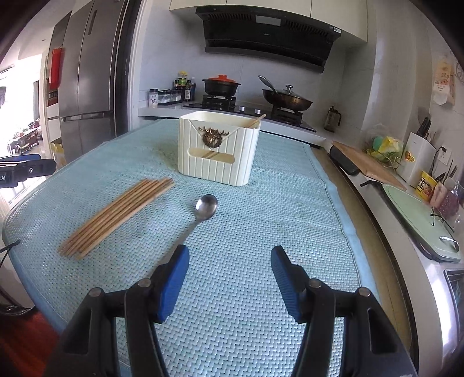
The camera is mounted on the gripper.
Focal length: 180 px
The span of the container at 216,144 from edge to edge is 154 mm.
A straight line from the container at 216,144 to the black pot at 215,87 would be 837 mm long.
